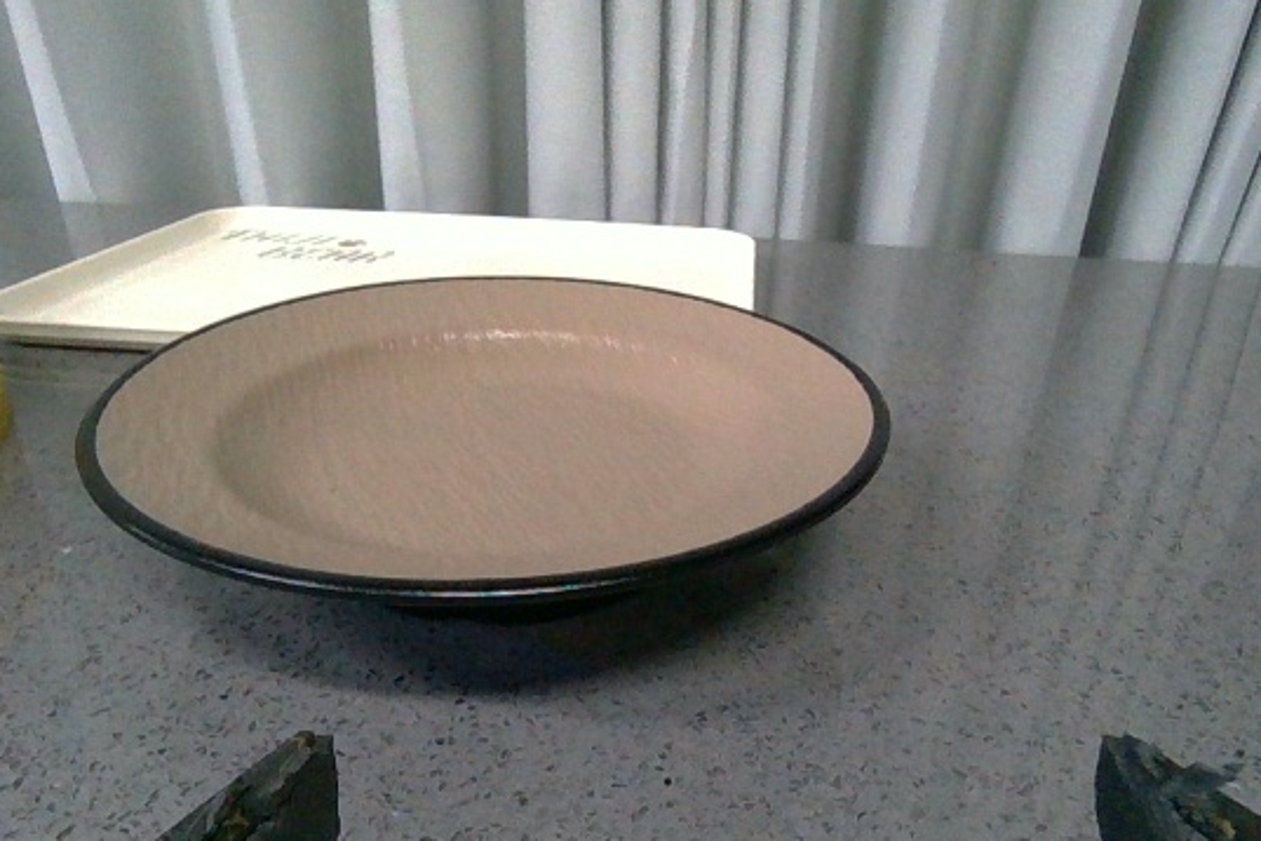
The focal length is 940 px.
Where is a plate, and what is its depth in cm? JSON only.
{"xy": [456, 440], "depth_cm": 30.5}
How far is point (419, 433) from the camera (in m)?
0.307
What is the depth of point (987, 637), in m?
0.254
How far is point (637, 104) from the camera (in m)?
0.643
